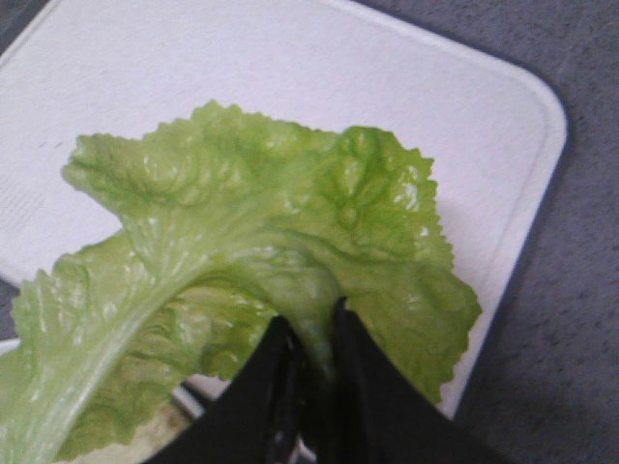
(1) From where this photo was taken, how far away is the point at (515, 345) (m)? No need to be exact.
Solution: Roughly 0.22 m
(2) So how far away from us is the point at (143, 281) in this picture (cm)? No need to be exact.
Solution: Roughly 12 cm
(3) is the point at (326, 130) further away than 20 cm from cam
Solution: Yes
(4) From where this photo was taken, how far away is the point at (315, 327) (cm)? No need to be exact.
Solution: Roughly 11 cm
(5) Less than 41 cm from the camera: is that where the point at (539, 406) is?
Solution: Yes
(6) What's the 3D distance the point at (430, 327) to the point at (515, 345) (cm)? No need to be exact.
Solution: Roughly 12 cm
